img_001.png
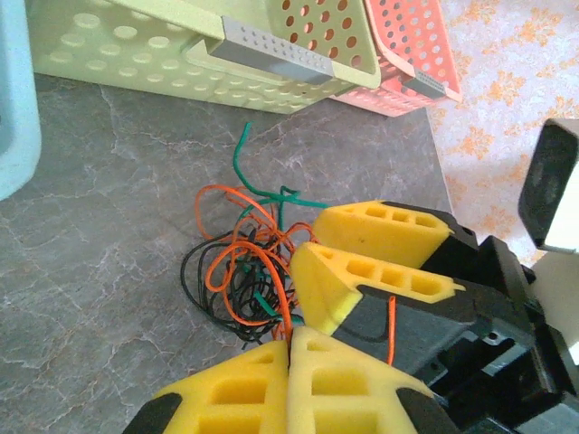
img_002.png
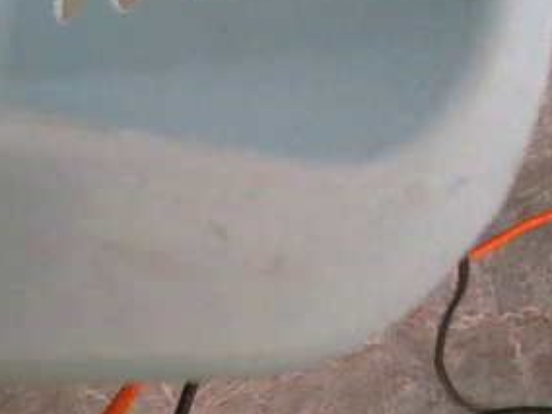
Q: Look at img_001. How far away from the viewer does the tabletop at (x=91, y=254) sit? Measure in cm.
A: 17.1 cm
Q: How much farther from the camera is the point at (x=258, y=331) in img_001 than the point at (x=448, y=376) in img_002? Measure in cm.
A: 5.8 cm
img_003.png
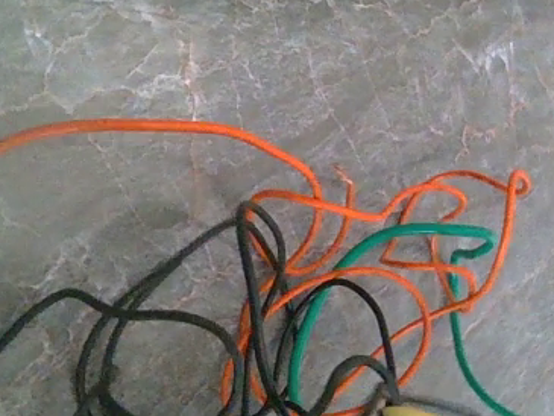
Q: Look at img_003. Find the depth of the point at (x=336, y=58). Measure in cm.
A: 16.7 cm
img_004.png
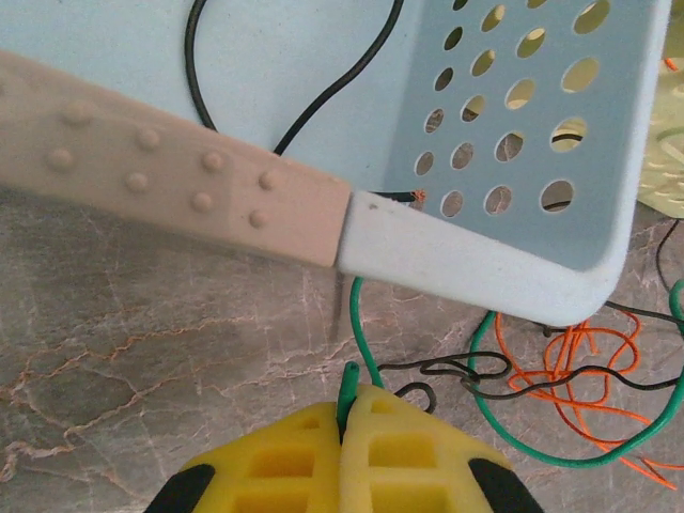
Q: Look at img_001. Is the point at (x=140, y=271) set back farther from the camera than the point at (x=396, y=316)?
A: yes
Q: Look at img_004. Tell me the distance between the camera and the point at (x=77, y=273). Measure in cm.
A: 11.0 cm
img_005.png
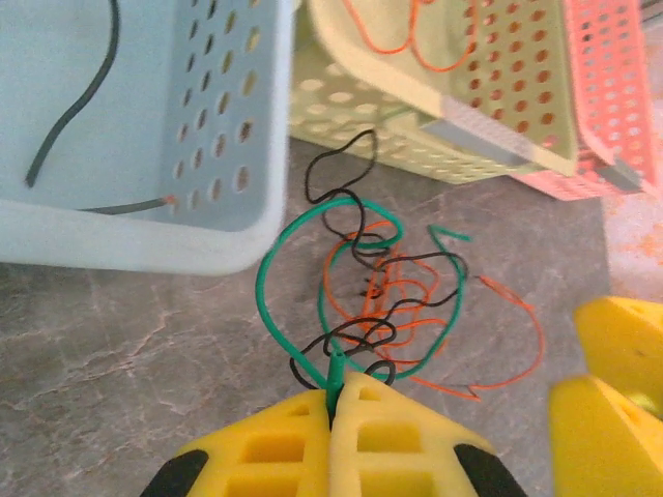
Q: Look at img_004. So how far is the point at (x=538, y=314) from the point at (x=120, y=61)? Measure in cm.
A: 11.8 cm
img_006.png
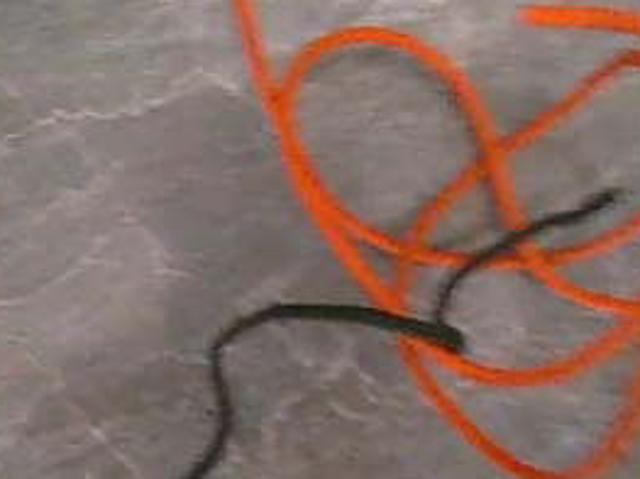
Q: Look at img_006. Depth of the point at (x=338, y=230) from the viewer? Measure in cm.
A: 13.1 cm
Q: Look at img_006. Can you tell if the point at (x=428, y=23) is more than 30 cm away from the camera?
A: no
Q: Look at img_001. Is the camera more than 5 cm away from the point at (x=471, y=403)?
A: yes
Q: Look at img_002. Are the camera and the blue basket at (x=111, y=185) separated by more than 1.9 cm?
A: yes
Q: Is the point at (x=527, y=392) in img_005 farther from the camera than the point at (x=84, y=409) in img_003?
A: yes
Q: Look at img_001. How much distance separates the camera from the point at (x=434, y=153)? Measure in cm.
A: 54.5 cm
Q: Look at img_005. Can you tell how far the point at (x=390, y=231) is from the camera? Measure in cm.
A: 25.8 cm
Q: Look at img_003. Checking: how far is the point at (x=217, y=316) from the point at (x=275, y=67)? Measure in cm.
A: 6.5 cm
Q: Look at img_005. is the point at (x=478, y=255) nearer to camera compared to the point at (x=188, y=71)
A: no
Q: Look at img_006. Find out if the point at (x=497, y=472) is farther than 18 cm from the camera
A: no
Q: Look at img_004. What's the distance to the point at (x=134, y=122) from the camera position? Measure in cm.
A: 4.0 cm
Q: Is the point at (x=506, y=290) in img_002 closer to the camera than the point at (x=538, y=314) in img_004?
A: no
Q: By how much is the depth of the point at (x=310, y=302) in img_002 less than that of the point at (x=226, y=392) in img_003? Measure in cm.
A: 11.2 cm
